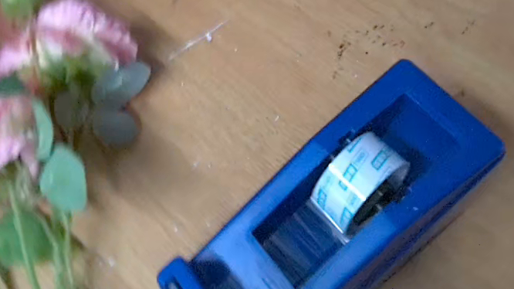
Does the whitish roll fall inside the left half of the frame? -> No.
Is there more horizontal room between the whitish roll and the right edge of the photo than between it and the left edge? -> No.
